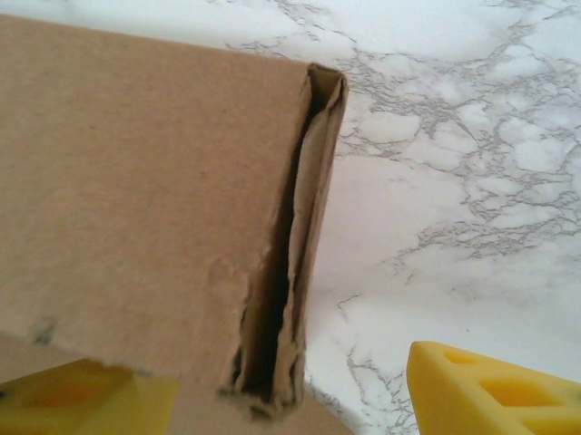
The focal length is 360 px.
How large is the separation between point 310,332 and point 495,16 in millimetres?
261

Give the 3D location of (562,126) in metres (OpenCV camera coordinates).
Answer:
(0.176, -0.061, 0.229)

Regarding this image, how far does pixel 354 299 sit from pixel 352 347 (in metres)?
0.025

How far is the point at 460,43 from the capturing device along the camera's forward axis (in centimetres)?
25.3

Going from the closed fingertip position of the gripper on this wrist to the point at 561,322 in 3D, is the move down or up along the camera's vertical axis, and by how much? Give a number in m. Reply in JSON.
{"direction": "down", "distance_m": 0.019}

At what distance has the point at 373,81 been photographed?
245mm

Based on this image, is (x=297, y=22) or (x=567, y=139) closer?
(x=567, y=139)

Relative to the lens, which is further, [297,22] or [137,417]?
[297,22]

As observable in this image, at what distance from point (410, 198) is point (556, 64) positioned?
0.149m

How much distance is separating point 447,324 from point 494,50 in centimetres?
19.6

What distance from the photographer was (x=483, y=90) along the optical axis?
240 millimetres

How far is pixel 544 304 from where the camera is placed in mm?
195

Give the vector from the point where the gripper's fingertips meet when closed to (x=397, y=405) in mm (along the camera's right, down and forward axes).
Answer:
(54, 59, 88)

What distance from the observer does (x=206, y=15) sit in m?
0.269

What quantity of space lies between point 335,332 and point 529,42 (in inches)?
9.63

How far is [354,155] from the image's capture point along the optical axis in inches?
8.95

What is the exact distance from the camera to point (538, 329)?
0.190 metres

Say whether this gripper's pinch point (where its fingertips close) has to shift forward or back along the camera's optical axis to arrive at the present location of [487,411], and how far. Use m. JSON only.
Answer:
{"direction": "back", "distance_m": 0.035}

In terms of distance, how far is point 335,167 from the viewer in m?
0.225

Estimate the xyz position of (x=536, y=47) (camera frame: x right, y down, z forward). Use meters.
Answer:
(0.174, -0.122, 0.250)

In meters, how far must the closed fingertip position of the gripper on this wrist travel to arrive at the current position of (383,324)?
0.114

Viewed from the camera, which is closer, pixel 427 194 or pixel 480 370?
pixel 480 370

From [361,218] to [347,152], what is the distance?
0.045 m

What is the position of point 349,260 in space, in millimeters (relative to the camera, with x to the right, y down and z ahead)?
(34, 23, 206)

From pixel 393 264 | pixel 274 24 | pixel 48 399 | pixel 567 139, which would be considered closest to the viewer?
pixel 48 399

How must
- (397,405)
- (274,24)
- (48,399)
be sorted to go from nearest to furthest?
(48,399)
(397,405)
(274,24)

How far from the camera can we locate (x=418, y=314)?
19.5 centimetres
